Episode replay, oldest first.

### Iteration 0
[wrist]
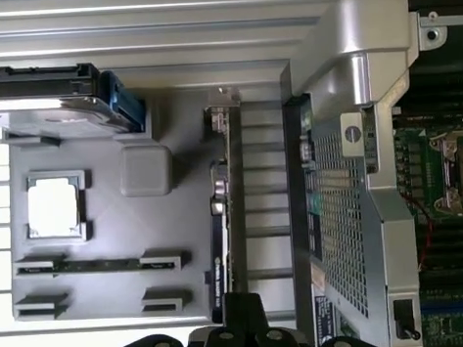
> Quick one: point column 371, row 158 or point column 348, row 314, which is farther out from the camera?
Point column 348, row 314.
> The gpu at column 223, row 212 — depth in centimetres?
28.6 cm.
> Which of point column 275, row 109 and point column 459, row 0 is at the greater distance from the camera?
Point column 275, row 109.
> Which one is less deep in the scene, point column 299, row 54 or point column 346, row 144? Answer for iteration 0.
Point column 346, row 144.
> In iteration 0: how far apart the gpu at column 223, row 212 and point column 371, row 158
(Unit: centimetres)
11.5 cm.

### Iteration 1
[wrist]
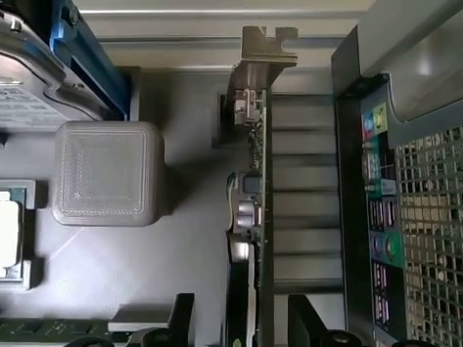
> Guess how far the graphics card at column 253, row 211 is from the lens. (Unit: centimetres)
17.1 cm.

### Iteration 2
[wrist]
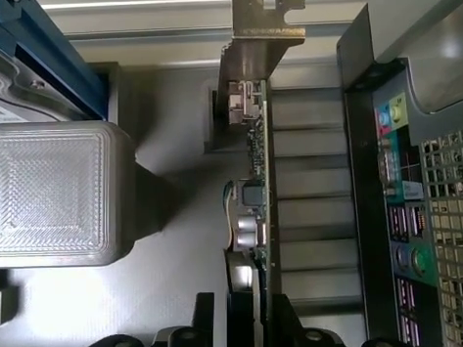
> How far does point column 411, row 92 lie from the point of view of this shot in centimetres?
17.3 cm.
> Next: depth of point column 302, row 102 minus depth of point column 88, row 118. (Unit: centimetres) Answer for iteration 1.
6.3 cm.
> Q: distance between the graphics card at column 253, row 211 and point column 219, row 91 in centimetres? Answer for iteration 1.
7.4 cm.
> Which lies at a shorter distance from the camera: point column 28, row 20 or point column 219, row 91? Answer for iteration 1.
Point column 28, row 20.
